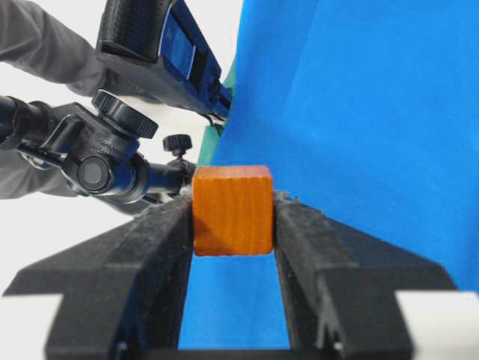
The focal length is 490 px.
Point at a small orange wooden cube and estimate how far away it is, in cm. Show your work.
Position in the image: (232, 195)
Edges: (193, 211), (272, 211)
Span in pixels = 272 - 193 = 79 px
Actual span: about 2.4 cm
Depth = focal length * actual span / span in pixels = 490 * 2.4 / 79 = 14.9 cm
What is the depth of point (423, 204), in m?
0.401
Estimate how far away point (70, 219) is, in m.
1.354
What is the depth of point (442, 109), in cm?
39.9
